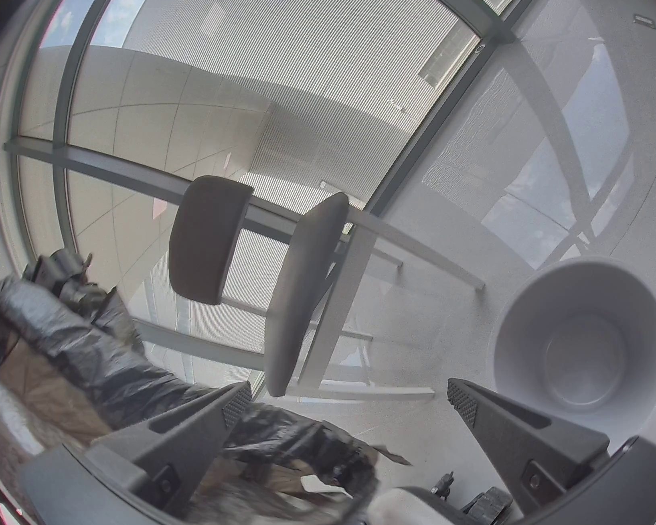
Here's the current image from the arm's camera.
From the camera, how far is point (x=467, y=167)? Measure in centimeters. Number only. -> 60
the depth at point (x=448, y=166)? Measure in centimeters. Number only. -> 69
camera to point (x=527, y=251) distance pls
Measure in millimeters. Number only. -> 358
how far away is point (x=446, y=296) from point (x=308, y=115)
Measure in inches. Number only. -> 37
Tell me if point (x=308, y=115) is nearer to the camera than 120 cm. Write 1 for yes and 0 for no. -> 1
